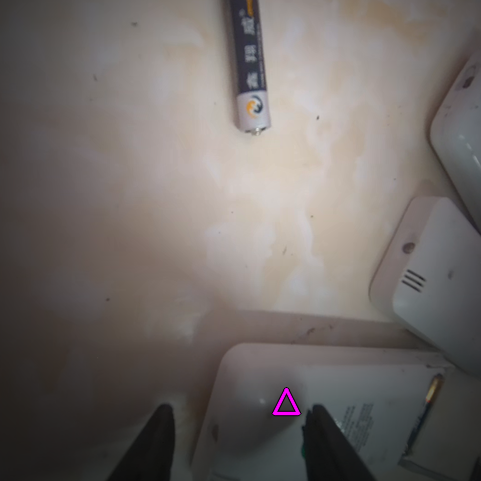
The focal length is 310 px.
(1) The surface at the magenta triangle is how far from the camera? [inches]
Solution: 3.8
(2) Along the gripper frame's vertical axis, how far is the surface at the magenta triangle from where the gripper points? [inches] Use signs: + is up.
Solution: +0.1
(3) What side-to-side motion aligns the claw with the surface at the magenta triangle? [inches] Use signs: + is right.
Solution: +0.6
